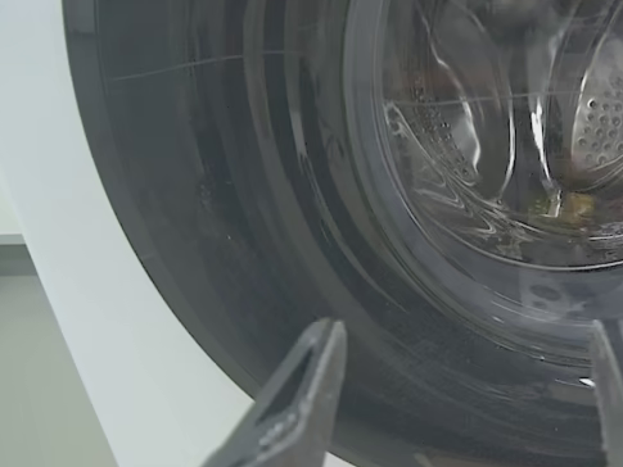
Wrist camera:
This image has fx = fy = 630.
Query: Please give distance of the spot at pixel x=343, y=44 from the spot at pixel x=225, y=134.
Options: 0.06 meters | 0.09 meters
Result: 0.06 meters
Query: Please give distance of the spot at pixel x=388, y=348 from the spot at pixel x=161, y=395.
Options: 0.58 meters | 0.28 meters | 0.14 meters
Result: 0.14 meters
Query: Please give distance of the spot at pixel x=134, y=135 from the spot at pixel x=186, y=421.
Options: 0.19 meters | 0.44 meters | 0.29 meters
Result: 0.19 meters
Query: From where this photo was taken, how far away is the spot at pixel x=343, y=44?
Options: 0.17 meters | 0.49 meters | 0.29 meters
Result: 0.29 meters
